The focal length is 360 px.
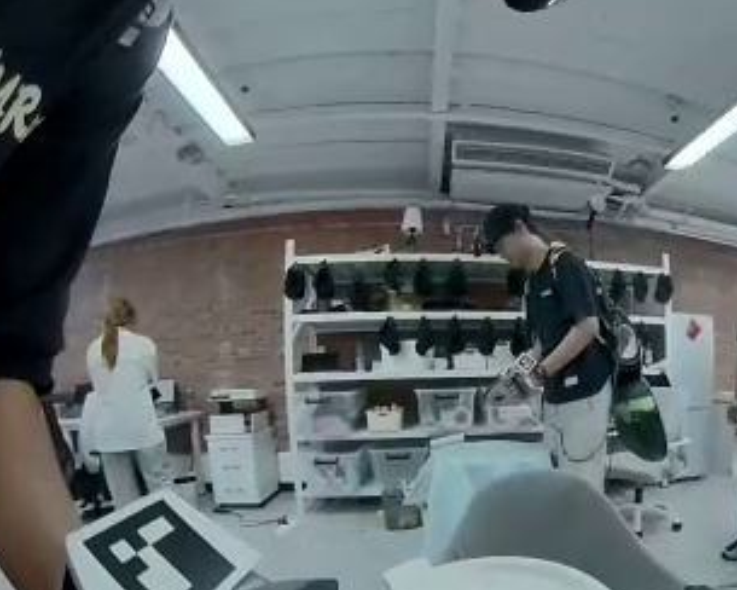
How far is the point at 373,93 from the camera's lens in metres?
2.70

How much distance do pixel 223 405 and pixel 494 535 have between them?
3.07m

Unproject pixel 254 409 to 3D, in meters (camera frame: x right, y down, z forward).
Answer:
(-1.026, 0.945, 3.243)

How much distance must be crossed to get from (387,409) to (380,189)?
7.111 feet

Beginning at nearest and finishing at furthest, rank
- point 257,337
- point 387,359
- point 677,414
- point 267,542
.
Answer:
point 677,414
point 267,542
point 387,359
point 257,337

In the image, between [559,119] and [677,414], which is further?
[559,119]

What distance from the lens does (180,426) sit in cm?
358.1

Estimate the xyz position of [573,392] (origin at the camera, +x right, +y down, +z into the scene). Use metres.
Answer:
(0.810, 0.368, 1.279)

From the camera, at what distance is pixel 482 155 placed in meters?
2.82

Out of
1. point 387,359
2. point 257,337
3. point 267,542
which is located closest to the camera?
point 267,542

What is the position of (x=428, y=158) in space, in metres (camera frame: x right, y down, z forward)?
(0.452, -1.150, 3.149)

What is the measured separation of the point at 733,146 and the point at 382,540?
13.434 ft

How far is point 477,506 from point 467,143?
2.70 metres

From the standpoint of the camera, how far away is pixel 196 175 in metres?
3.54

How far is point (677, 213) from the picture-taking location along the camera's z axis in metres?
2.93

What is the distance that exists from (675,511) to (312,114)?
385.6 cm

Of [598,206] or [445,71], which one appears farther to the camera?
[598,206]

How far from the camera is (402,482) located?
2423 millimetres

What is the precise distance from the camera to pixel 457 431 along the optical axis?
2435 mm

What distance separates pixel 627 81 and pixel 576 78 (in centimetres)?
34.0

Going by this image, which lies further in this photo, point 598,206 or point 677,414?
point 598,206

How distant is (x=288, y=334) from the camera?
2.87m

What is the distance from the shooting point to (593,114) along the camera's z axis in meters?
2.43
